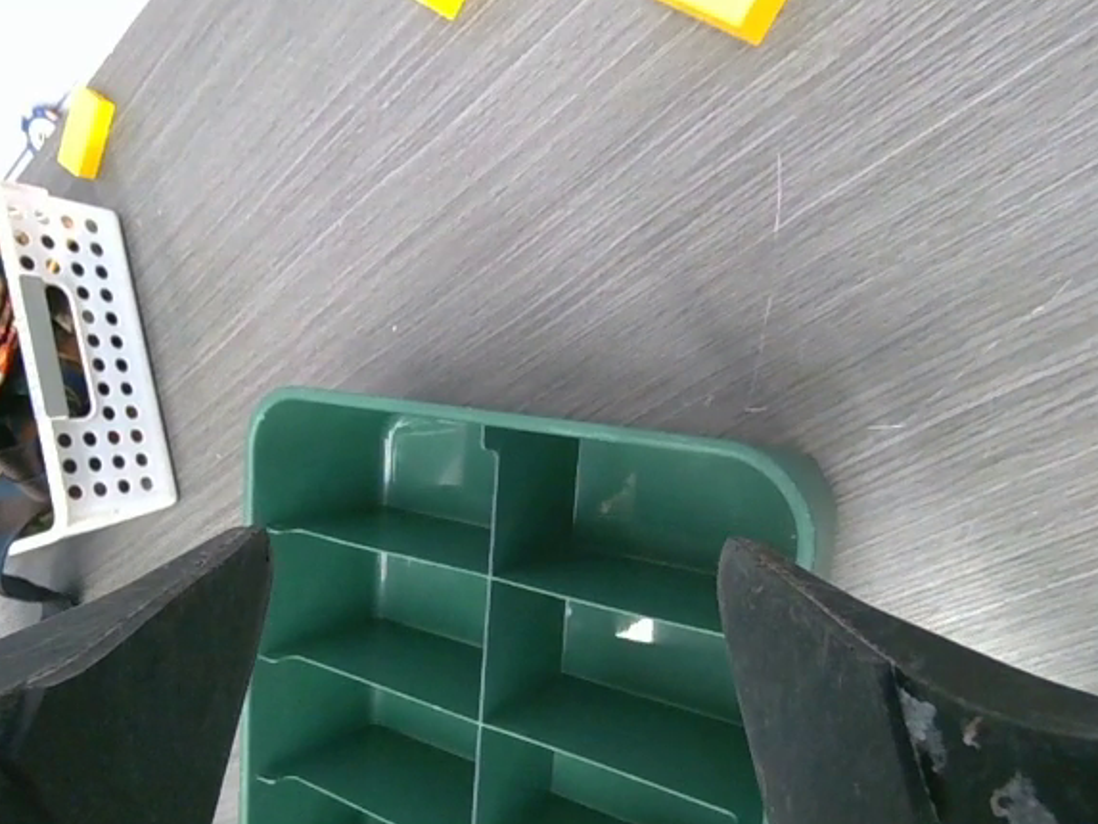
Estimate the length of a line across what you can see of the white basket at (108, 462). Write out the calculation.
Actual span ~ 19.7 cm
Edge pixels: (76, 204), (93, 529)
Span in the image = sqrt((93 - 76)**2 + (529 - 204)**2) = 325 px
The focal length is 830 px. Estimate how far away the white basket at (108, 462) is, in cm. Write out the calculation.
Distance from the camera = focal length * actual span / span in the image = 830 * 19.7 / 325 = 50.3 cm
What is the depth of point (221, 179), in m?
0.473
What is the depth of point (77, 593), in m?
0.592
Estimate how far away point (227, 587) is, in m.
0.128
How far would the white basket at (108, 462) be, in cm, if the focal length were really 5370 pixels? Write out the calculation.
Distance from the camera = focal length * actual span / span in the image = 5370 * 19.7 / 325 = 325.5 cm
